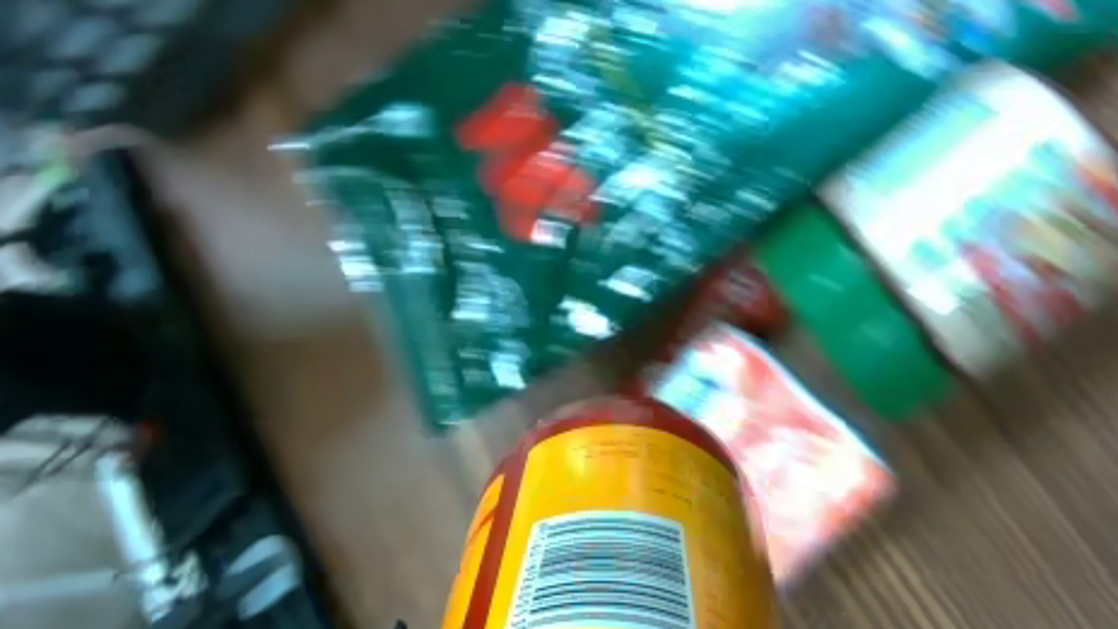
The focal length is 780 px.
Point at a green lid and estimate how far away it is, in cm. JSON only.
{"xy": [846, 309], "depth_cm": 20.9}
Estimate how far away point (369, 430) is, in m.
0.366
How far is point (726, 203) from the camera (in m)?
0.248
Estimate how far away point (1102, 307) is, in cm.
23.8
